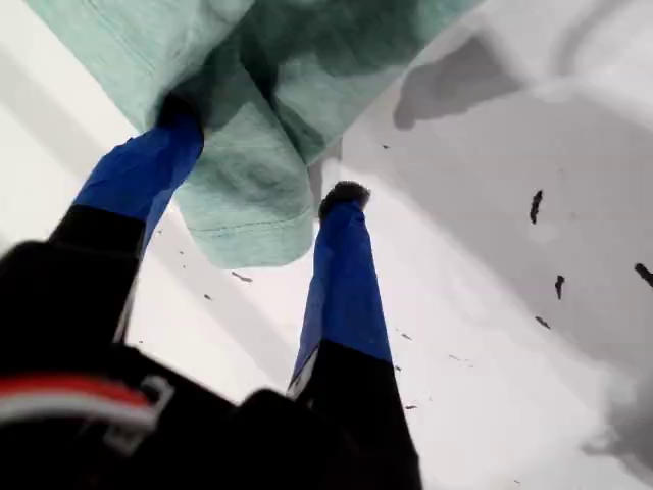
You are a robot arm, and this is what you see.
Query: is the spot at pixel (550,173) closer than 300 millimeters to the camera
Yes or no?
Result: Yes.
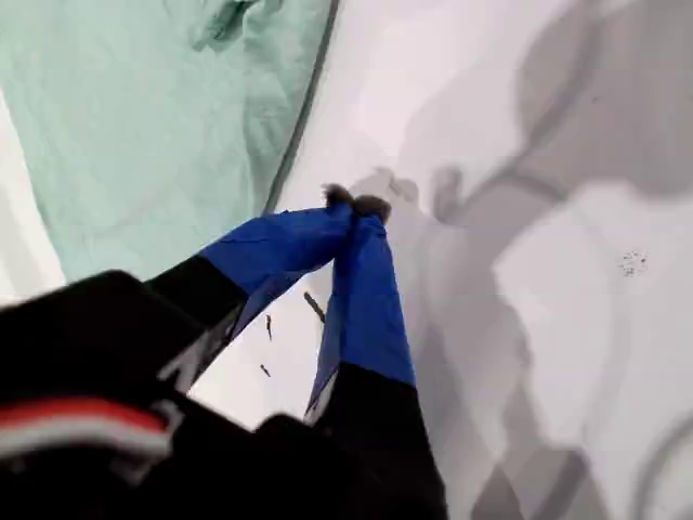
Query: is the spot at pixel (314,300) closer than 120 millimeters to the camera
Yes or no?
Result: No.
